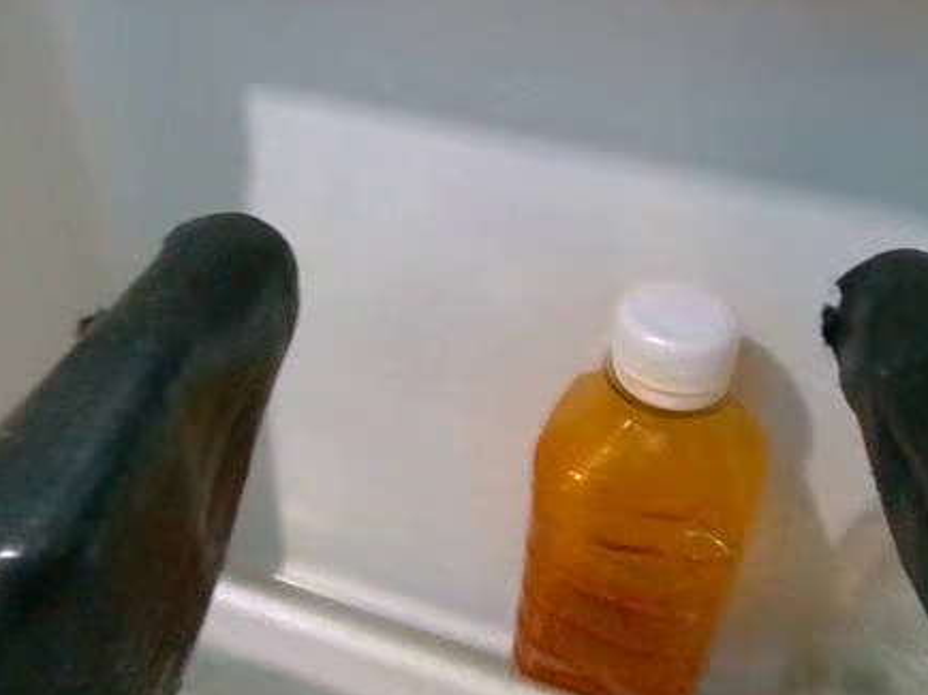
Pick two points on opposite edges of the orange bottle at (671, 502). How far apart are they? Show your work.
True size: about 5.7 cm
Edge pixels: (535, 461), (748, 525)
Apparent size = sqrt((748 - 535)^2 + (525 - 461)^2) = 222 px
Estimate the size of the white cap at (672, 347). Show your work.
True size: about 3.0 cm
Edge pixels: (658, 407), (688, 285)
Apparent size = sqrt((688 - 658)^2 + (407 - 285)^2) = 126 px
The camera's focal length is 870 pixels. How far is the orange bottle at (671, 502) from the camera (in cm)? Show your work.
Depth = focal length * true size / apparent size = 870 * 5.7 / 222 = 22.3 cm
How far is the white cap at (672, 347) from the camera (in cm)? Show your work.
Depth = focal length * true size / apparent size = 870 * 3.0 / 126 = 20.7 cm
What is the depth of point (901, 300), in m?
0.09
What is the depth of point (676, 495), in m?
0.21
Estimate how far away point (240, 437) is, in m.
0.08
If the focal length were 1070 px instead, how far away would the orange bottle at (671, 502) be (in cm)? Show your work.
Depth = focal length * true size / apparent size = 1070 * 5.7 / 222 = 27.5 cm
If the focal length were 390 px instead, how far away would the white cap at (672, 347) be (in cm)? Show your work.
Depth = focal length * true size / apparent size = 390 * 3.0 / 126 = 9.3 cm
